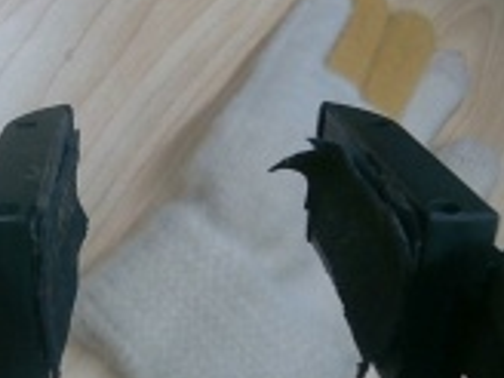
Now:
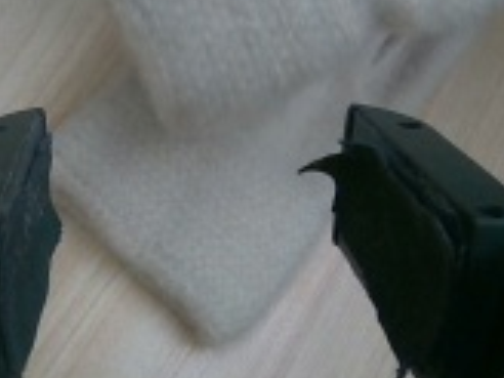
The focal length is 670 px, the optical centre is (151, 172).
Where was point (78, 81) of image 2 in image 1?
[112, 224]
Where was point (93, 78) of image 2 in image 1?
[126, 221]
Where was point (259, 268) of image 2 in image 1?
out of view
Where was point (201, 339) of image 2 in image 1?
out of view
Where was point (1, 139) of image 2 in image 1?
on the gripper
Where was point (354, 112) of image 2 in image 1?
on the gripper
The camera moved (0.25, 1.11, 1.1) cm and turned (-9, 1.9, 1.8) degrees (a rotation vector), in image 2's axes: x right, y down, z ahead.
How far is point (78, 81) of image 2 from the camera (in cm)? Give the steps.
In image 1: (112, 224)
Lens distortion: small
With the camera's turn undone = (112, 224) rotated by (9, -1.9, -1.8) degrees = (90, 120)
Shift in y = 120 - 81 = 39 px
Pixels from centre = 120 - 172 = -52 px
Depth = (focal length * move down - pixels from centre * move ahead) / shift = (670 * 1.11 - (-52) * 1.1) / 39 = (743.7 - (-57.2)) / 39 = 800.9 / 39 = 20.5 cm
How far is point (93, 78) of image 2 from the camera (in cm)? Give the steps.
In image 1: (126, 221)
Lens distortion: small
With the camera's turn undone = (126, 221) rotated by (9, -1.9, -1.8) degrees = (104, 117)
Shift in y = 117 - 78 = 39 px
Pixels from centre = 117 - 172 = -55 px
Depth = (focal length * move down - pixels from centre * move ahead) / shift = (670 * 1.11 - (-55) * 1.1) / 39 = (743.7 - (-60.5)) / 39 = 804.2 / 39 = 20.6 cm
